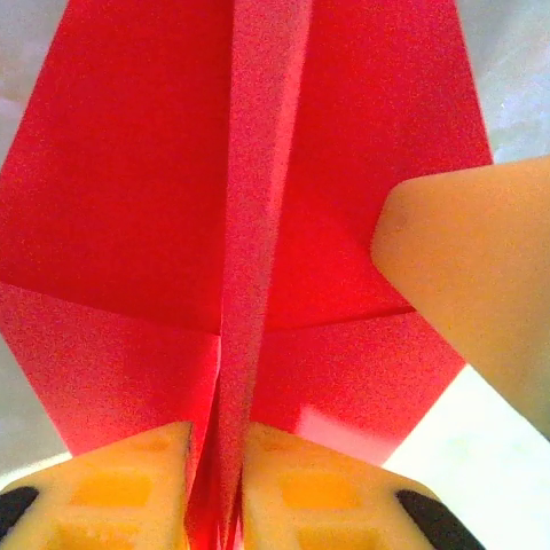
how far ahead along the gripper direction is the paper at (170, 254)
15 mm
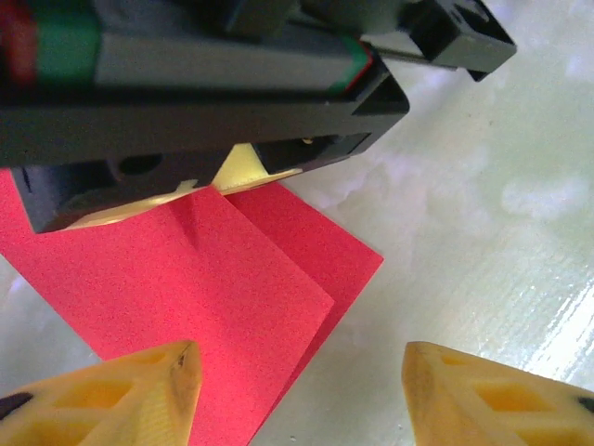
how far ahead along the gripper direction is the red paper at (108, 295)
45 mm
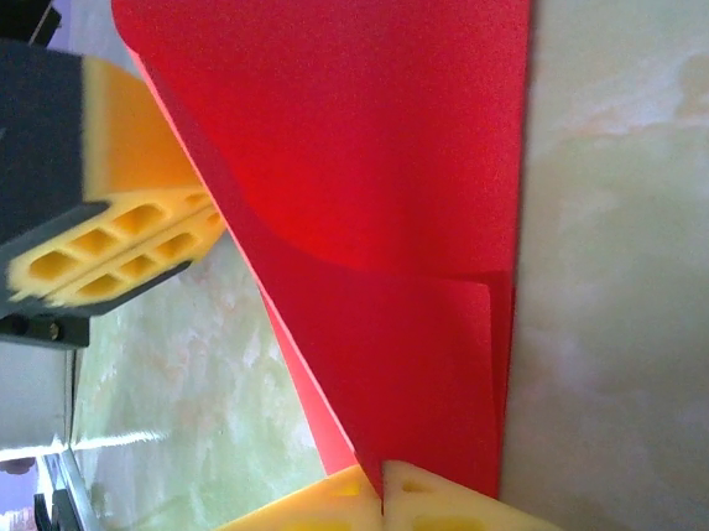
how far ahead along the gripper direction is the red sheet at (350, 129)
27 mm
